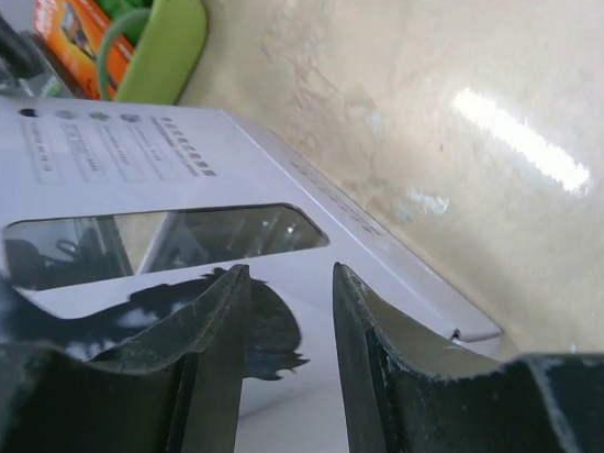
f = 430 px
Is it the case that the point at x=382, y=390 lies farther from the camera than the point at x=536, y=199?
no
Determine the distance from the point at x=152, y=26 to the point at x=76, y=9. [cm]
11.6
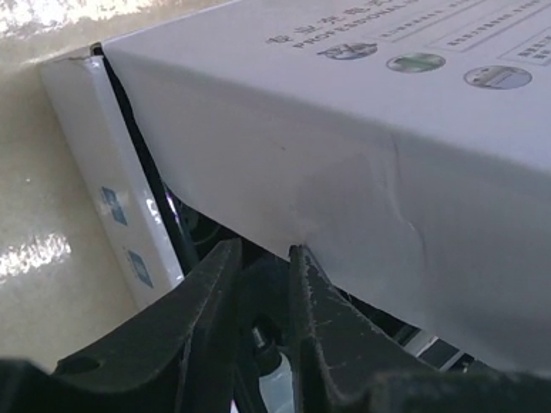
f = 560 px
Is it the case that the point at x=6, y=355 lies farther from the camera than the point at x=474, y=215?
yes
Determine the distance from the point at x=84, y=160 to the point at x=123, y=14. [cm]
6.9
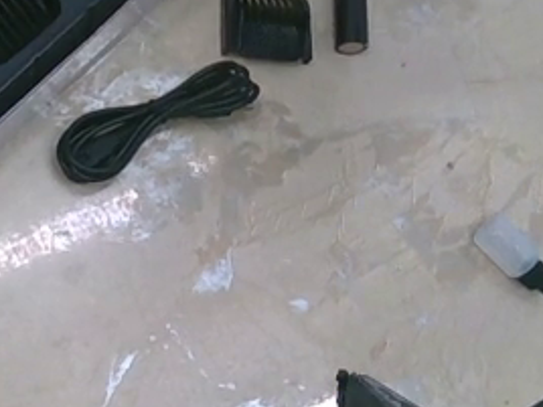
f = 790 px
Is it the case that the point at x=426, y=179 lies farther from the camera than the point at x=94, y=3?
yes
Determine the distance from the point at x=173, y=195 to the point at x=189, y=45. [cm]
8.4
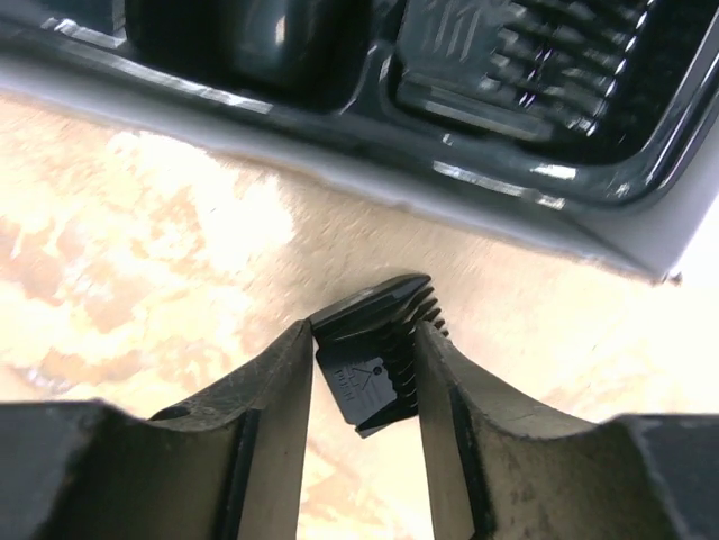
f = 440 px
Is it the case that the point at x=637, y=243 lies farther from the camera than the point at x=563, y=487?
yes
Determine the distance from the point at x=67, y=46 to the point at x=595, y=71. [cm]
10.4
